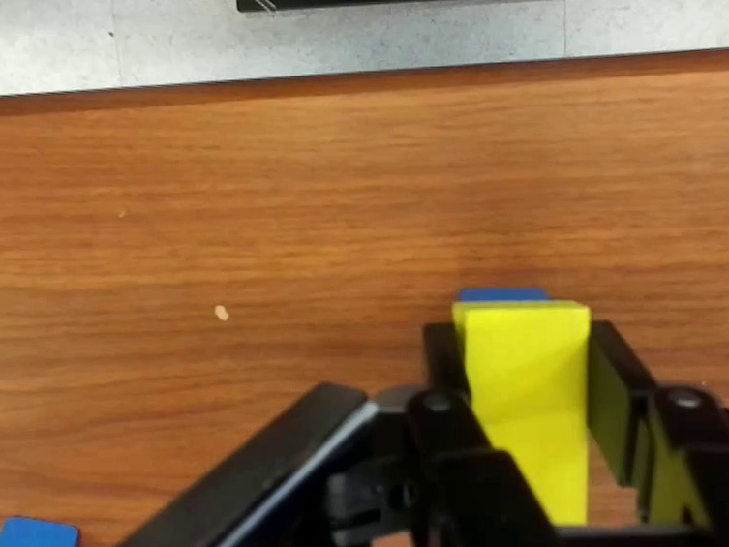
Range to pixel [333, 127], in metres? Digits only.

0.237

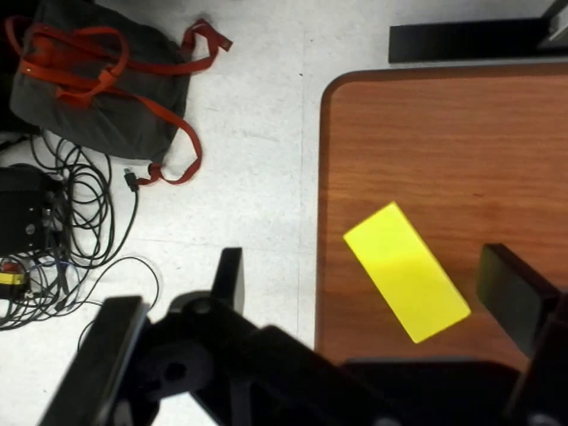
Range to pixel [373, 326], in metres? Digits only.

0.222

